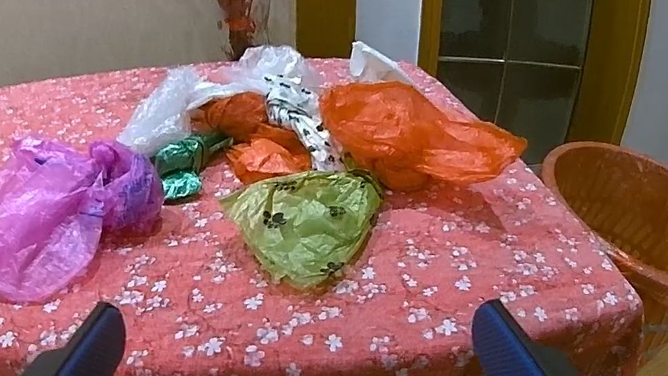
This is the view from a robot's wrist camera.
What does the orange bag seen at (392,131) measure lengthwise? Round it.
About 0.14m
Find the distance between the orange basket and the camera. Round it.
About 0.44m
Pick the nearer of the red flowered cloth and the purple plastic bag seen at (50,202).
The red flowered cloth
